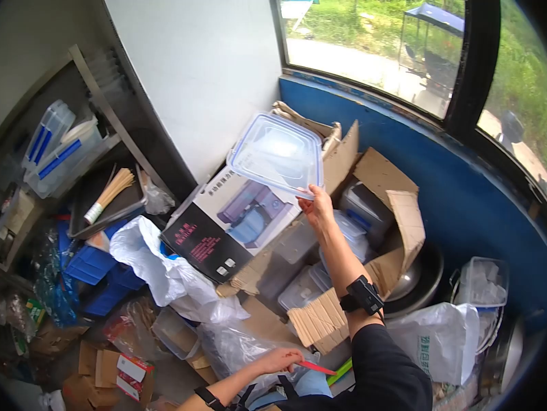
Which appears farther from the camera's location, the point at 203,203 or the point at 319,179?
the point at 203,203

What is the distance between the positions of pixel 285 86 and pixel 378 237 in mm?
988

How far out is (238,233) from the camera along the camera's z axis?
29.85 inches

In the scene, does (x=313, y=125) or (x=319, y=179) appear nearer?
(x=319, y=179)

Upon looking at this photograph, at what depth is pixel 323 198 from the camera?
0.46 metres

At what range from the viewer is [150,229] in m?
0.65

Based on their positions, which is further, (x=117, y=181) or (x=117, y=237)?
(x=117, y=181)

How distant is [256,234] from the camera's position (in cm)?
77.1

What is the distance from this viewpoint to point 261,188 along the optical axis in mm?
722

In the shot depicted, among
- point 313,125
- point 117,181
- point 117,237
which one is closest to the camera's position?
point 117,237

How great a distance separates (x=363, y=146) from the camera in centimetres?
93.8

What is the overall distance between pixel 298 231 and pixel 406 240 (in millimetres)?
455

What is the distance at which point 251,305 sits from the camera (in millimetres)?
1085

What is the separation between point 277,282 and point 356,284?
34.53 inches

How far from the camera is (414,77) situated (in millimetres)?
1409

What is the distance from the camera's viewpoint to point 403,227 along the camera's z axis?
0.65 metres

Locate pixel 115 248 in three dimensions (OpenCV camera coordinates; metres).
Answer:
(-0.605, 0.177, 0.631)

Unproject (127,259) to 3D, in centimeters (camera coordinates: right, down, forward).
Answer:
(-54.2, 21.2, 63.5)

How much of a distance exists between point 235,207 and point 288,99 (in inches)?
31.09

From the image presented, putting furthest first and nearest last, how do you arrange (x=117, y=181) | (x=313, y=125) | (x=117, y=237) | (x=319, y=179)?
(x=313, y=125), (x=117, y=181), (x=117, y=237), (x=319, y=179)

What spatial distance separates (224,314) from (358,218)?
83.7cm

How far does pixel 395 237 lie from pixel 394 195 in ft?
1.32

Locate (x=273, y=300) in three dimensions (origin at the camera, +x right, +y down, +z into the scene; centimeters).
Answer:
(0.7, 54.7, 113.1)
